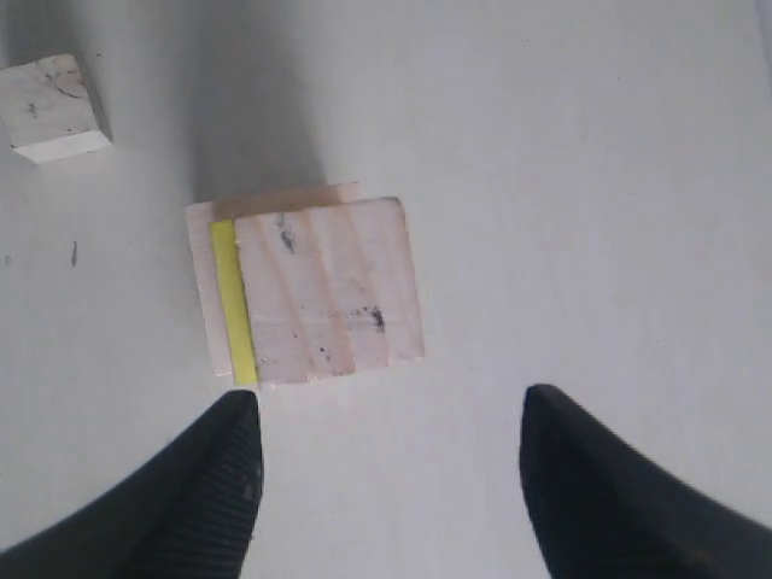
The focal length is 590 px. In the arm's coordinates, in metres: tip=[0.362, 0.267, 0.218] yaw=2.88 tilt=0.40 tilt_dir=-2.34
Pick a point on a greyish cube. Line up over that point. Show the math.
Greyish cube: pixel (328, 290)
Spot straight below the gripper: (347, 377)
Offset right in the image ≈ -0.006 m
Offset up in the image ≈ 0.025 m
Image right, in the arm's axes = (cos(yaw), sin(yaw)) = (cos(2.88), sin(2.88)) = (-0.966, 0.259)
Image up, in the arm's axes = (-sin(yaw), cos(yaw)) = (-0.259, -0.966)
Move = offset right × image right + offset up × image up = -0.006 × (-0.966, 0.259) + 0.025 × (-0.259, -0.966) = (-0.001, -0.026) m
New position = tip + move = (0.362, 0.267) + (-0.001, -0.026) = (0.361, 0.241) m
Distance to move = √((-0.001)² + (-0.026)²) = 0.026 m
Lined up before the move (within 0.02 m)? 0.026 ≥ 0.02, so no
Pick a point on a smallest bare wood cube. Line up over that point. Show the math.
Smallest bare wood cube: pixel (50, 106)
Spot straight below the gripper: (347, 377)
Offset right in the image ≈ -0.130 m
Offset up in the image ≈ 0.110 m
Image right, in the arm's axes = (cos(yaw), sin(yaw)) = (cos(2.88), sin(2.88)) = (-0.966, 0.259)
Image up, in the arm's axes = (-sin(yaw), cos(yaw)) = (-0.259, -0.966)
Move = offset right × image right + offset up × image up = -0.130 × (-0.966, 0.259) + 0.110 × (-0.259, -0.966) = (0.097, -0.140) m
New position = tip + move = (0.362, 0.267) + (0.097, -0.140) = (0.459, 0.127) m
Distance to move = √(0.097² + (-0.140)²) = 0.170 m
Lined up before the move (within 0.02 m)? 0.170 ≥ 0.02, so no
